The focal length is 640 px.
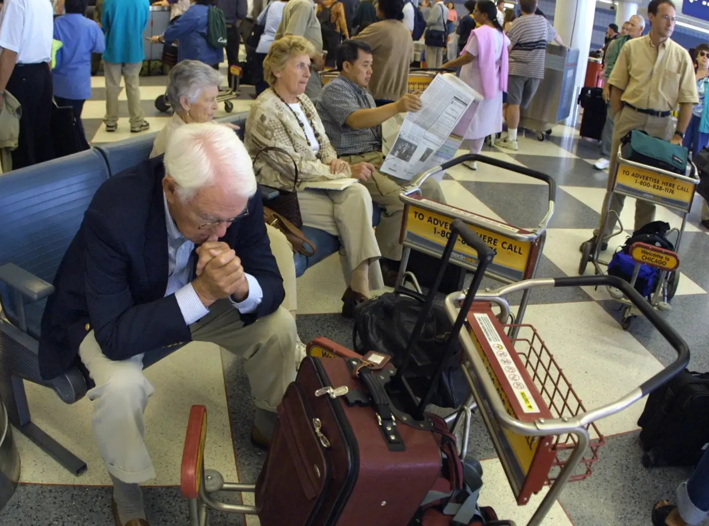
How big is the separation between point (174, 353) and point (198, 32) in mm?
4907

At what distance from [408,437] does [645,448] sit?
1472 mm

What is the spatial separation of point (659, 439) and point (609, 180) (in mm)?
1930

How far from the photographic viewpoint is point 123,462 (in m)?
1.68

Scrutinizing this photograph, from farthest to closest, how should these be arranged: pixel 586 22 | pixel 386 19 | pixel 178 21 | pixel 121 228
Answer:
pixel 586 22 > pixel 178 21 > pixel 386 19 > pixel 121 228

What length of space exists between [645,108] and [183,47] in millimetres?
4713

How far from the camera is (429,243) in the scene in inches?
99.8

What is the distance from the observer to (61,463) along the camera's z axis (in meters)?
2.03

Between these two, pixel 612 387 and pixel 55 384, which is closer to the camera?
pixel 55 384

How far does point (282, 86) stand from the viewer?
2921 millimetres

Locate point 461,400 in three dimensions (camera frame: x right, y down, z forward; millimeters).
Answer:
(357, 456, 2127)

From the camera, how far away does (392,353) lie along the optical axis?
2238 mm

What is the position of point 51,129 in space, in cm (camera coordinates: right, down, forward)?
(-200, -88, 414)

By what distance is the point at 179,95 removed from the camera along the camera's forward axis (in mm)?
2761

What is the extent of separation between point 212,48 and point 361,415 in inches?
244

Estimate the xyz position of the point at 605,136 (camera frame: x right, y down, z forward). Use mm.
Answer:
(2612, -1320, 6700)

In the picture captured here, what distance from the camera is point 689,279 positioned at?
3.98 m

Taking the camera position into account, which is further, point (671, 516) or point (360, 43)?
point (360, 43)

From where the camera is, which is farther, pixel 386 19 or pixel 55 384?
pixel 386 19

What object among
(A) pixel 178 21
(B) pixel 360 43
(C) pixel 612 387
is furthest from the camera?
(A) pixel 178 21

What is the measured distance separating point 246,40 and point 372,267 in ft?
20.1

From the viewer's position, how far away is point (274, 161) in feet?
9.24

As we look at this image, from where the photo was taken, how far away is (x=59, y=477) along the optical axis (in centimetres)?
200
